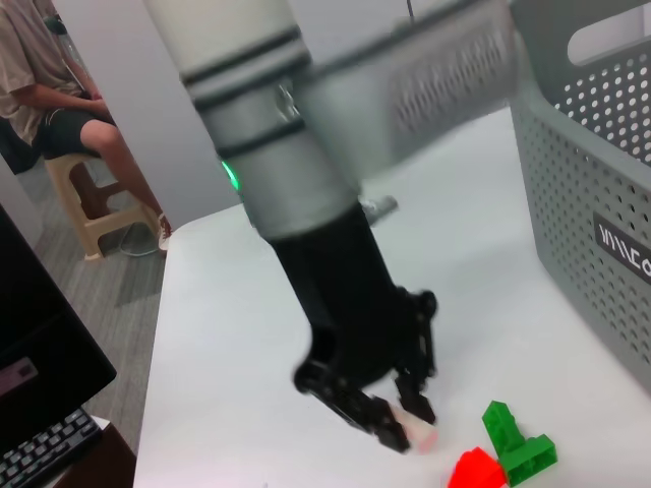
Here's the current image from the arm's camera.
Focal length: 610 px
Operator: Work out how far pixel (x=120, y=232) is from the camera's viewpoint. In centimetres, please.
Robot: 248.0 cm.
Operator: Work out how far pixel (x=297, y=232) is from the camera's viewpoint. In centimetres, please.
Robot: 29.5 cm.
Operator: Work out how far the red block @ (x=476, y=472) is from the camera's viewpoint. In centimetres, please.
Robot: 33.8 cm.
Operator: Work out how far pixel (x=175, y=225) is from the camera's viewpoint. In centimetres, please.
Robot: 86.6 cm.
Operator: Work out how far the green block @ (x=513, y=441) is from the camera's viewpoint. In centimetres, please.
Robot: 35.0 cm.
